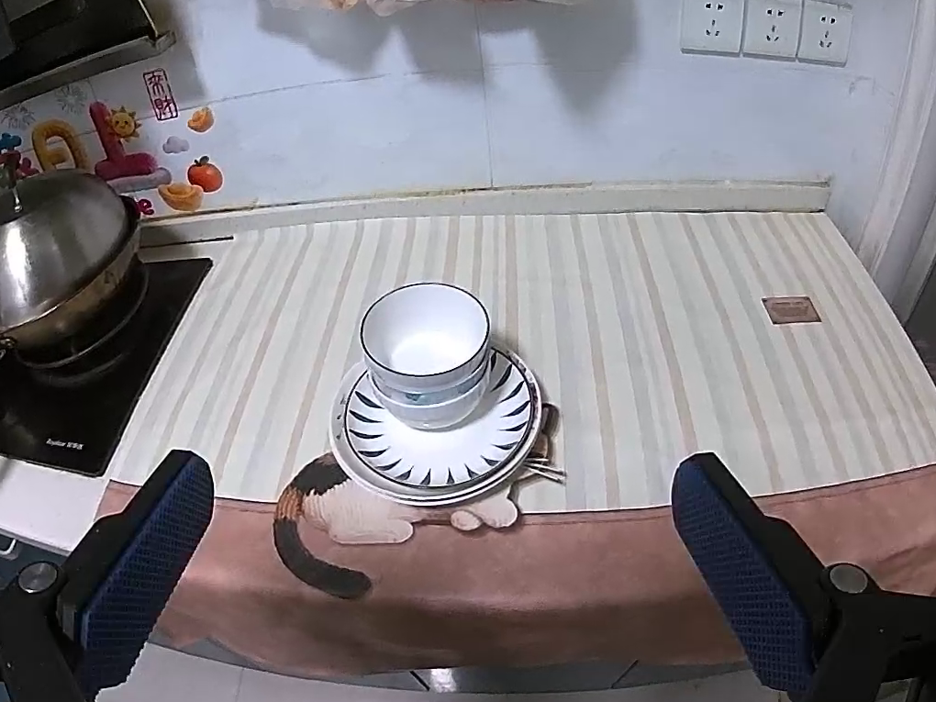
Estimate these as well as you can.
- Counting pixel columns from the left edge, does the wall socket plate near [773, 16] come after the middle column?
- yes
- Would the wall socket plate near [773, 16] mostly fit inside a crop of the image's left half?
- no
